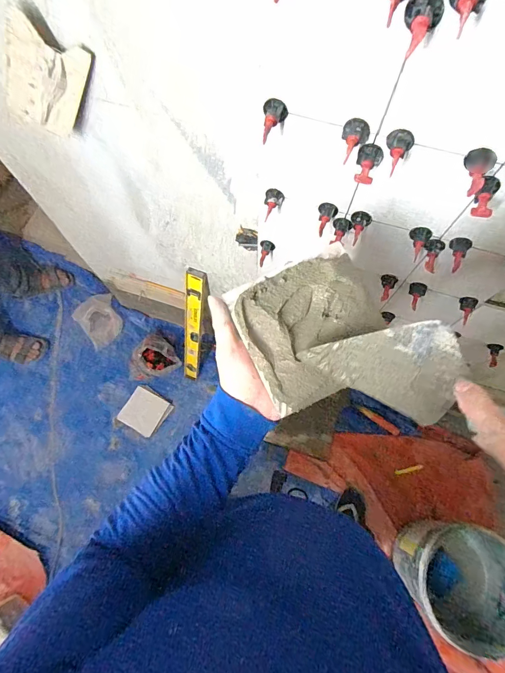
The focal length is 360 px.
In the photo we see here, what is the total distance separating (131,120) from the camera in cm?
58.6

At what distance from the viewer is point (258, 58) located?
0.438 meters

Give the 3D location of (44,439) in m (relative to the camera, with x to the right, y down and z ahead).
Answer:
(-0.822, 0.406, 1.431)

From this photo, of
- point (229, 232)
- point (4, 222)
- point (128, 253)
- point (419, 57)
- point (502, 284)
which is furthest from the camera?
point (4, 222)

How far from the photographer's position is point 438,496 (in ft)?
4.360

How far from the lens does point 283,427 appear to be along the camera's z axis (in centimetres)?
141.1

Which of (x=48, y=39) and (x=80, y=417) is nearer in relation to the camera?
(x=48, y=39)

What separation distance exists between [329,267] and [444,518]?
4.293 ft

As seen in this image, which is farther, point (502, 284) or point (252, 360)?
point (502, 284)

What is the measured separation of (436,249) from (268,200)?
283 mm

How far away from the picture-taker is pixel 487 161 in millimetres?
418

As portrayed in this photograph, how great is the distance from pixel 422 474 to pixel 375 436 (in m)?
0.208

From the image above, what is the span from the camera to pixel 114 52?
48.0 cm

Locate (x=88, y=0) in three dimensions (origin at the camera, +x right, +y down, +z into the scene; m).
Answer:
(-0.193, -0.395, 0.425)

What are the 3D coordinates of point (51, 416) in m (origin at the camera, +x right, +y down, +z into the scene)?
(-0.811, 0.322, 1.458)

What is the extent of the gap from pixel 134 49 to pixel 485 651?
163.2 centimetres

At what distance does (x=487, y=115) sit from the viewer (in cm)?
39.2

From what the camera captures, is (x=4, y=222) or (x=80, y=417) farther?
(x=4, y=222)

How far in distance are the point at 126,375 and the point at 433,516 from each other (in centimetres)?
130.6

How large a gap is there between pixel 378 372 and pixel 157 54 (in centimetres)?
48.7

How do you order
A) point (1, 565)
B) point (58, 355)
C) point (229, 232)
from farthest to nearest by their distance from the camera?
point (58, 355) → point (1, 565) → point (229, 232)

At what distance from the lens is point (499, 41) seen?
0.345 m

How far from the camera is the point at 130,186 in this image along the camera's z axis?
2.534 ft
